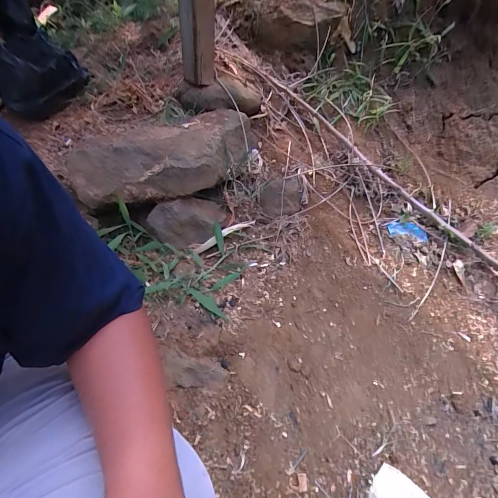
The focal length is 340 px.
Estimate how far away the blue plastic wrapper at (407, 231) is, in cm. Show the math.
Edge pixels: (386, 227), (426, 234)
True span ≈ 10.0 cm
Apparent span = √((426 - 386)² + (234 - 227)²) = 41 px
Distance = focal length × true span / apparent span = 340 × 10.0 / 41 = 82.9 cm
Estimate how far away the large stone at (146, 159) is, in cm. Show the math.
Edge pixels: (69, 182), (245, 142)
True span ≈ 42.5 cm
Apparent span = √((245 - 69)² + (182 - 142)²) = 180 px
Distance = focal length × true span / apparent span = 340 × 42.5 / 180 = 80.3 cm
